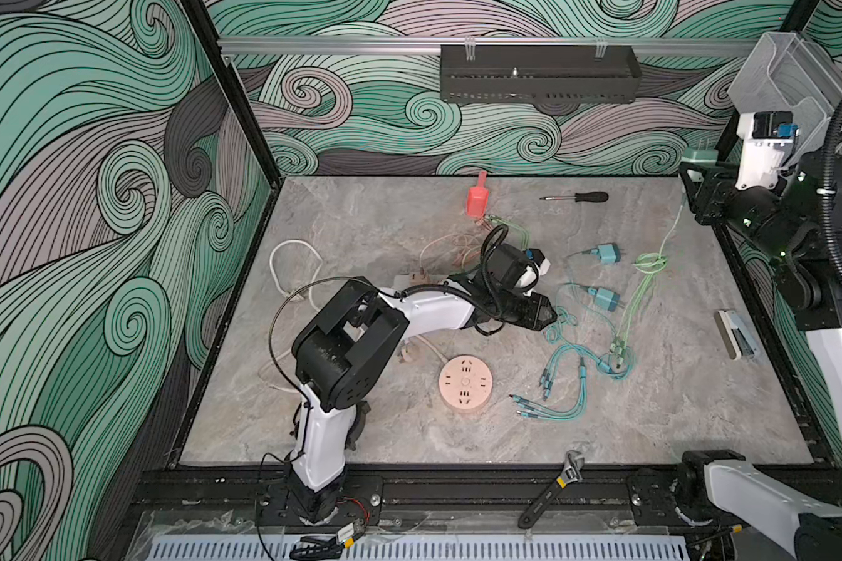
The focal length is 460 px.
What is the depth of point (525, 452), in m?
0.802
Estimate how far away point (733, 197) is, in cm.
54.6
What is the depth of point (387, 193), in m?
1.204
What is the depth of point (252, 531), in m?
0.722
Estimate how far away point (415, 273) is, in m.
0.946
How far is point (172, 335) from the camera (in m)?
0.862
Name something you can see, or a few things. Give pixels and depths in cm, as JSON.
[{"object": "round pink socket", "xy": [466, 384], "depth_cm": 85.5}, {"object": "black handle screwdriver", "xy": [580, 196], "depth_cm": 118.2}, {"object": "white slotted cable duct", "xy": [657, 550], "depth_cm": 71.3}]
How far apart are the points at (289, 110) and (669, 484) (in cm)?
110.7
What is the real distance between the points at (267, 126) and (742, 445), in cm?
123.1
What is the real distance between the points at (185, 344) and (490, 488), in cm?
64.6
